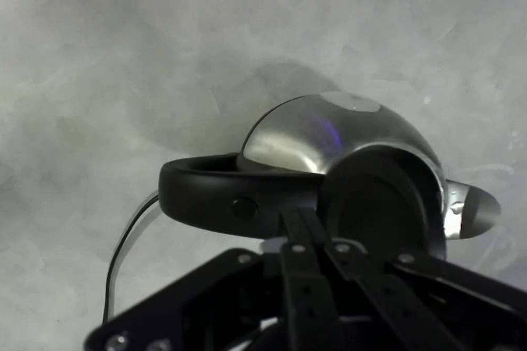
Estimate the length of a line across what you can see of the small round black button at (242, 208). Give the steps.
Actual size ≈ 1.5 cm
Edge pixels: (231, 208), (257, 208)
Apparent size = 257 - 231 = 26 px
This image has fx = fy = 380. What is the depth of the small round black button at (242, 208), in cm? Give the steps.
Depth = focal length * actual size / apparent size = 380 * 1.5 / 26 = 21.9 cm
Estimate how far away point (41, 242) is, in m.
0.472
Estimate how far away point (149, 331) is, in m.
0.089
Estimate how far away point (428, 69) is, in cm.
41.9
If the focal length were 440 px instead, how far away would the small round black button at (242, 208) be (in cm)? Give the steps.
Depth = focal length * actual size / apparent size = 440 * 1.5 / 26 = 25.4 cm
